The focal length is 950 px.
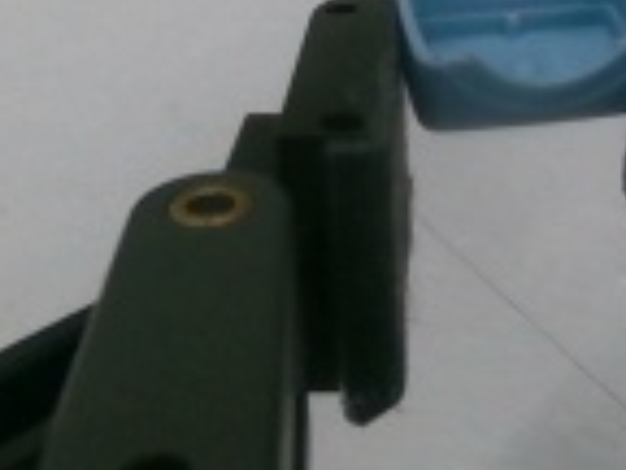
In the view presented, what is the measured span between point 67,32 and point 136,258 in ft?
0.522

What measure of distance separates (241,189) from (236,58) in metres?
0.131

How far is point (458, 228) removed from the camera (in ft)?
0.578

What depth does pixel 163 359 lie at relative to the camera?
6.4 cm

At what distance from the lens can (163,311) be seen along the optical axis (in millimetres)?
68

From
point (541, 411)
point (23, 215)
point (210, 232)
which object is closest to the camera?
point (210, 232)

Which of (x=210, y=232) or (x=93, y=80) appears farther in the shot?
(x=93, y=80)

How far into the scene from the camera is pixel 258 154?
0.281 ft

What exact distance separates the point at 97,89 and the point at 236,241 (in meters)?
0.144

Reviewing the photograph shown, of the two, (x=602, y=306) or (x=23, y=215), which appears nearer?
(x=602, y=306)

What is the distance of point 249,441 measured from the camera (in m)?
0.057

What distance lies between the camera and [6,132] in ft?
0.680

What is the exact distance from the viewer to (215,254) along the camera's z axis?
0.240ft

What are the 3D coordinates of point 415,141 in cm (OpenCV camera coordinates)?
(2.1, -1.9, 18.8)

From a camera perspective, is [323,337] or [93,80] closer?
[323,337]

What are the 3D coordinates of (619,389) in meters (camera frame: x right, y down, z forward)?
(0.051, 0.026, 0.155)

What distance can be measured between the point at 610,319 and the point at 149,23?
0.121m

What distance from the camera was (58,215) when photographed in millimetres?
194

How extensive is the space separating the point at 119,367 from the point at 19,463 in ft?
0.041

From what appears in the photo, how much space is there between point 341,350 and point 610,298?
93 millimetres

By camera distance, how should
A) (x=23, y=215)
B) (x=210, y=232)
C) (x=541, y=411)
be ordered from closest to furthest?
(x=210, y=232) < (x=541, y=411) < (x=23, y=215)

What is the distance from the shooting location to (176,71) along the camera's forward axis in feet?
0.682

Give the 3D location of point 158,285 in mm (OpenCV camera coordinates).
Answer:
(-11, 3, 70)
